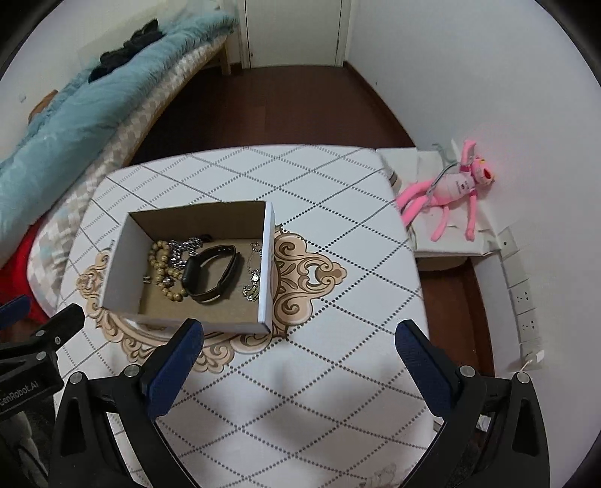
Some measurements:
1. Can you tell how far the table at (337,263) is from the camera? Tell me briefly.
The table at (337,263) is at a depth of 27.1 centimeters.
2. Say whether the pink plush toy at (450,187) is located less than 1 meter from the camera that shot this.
Yes
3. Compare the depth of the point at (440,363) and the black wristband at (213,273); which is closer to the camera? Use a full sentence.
From the camera's viewpoint, the closer of the point at (440,363) and the black wristband at (213,273) is the point at (440,363).
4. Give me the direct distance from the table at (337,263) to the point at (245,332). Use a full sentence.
The direct distance between the table at (337,263) and the point at (245,332) works out to 13.1 centimeters.
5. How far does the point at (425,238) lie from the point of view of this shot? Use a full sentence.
In camera coordinates, the point at (425,238) has a depth of 56.9 centimeters.
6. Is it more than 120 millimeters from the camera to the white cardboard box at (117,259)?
Yes
